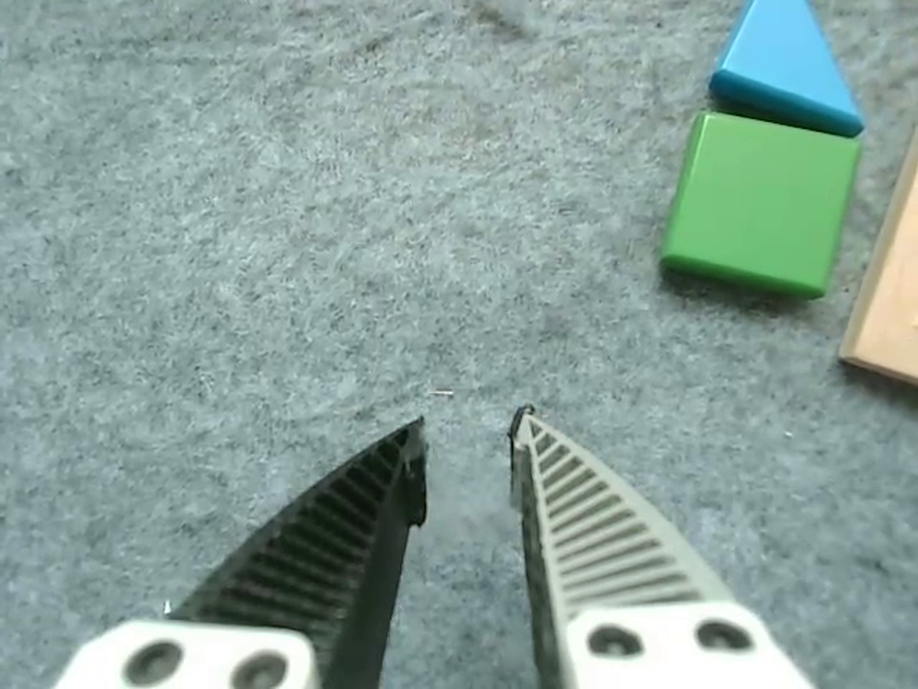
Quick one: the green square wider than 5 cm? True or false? false
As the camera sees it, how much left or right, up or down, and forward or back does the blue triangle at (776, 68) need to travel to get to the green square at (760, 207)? left: 0.5 cm, down: 3.1 cm, back: 0.3 cm
